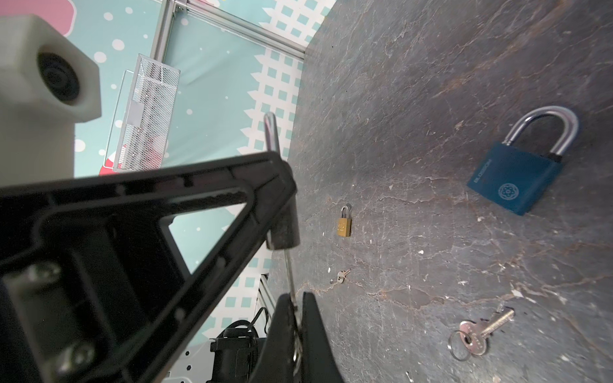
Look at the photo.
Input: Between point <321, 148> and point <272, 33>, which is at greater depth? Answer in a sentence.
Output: Point <272, 33> is further away.
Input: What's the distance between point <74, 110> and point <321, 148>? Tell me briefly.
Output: Roughly 0.399 metres in a straight line.
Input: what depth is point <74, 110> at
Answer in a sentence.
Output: The depth is 0.093 metres.
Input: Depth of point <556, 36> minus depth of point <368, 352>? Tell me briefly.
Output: Around -0.108 metres, I think.
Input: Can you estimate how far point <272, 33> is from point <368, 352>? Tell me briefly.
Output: roughly 0.826 metres
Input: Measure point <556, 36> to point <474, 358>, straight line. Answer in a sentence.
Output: It comes to 0.211 metres.
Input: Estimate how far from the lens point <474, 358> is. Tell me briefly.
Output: About 0.165 metres.
